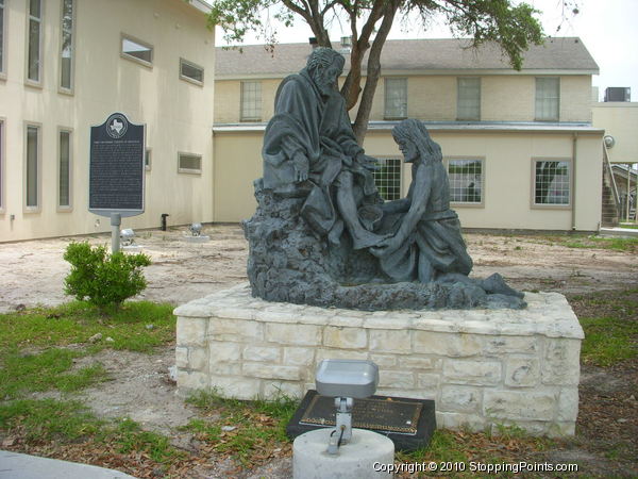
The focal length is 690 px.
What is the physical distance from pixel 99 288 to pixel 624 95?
3821 cm

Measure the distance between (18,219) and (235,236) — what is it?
21.3 ft

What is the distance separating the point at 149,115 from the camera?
69.1 ft

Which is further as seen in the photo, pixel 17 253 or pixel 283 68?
pixel 283 68

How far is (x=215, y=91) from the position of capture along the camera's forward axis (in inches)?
1081

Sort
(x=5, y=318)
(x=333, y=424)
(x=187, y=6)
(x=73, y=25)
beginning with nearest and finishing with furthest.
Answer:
1. (x=333, y=424)
2. (x=5, y=318)
3. (x=73, y=25)
4. (x=187, y=6)

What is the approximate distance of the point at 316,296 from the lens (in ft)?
17.8

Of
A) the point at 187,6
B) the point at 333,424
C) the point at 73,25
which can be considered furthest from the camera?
the point at 187,6

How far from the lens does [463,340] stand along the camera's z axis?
15.4 ft

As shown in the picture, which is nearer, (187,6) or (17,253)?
(17,253)

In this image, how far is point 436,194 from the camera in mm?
5719

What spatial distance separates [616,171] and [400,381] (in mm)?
37677

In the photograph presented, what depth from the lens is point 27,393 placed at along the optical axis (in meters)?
5.34

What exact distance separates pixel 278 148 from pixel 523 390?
2.74 metres

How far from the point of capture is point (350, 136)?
630 cm

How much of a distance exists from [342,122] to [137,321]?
140 inches

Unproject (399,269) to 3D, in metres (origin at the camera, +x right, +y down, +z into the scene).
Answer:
(0.68, 0.26, 5.88)

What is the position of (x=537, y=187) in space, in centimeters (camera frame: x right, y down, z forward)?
(762, -180, 2408)

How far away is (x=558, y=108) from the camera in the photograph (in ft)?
81.6

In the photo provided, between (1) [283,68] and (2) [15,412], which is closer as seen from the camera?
(2) [15,412]

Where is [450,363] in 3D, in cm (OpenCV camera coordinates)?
(90, 85, 474)

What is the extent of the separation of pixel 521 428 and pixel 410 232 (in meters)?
1.87

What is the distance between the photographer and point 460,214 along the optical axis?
80.2 feet
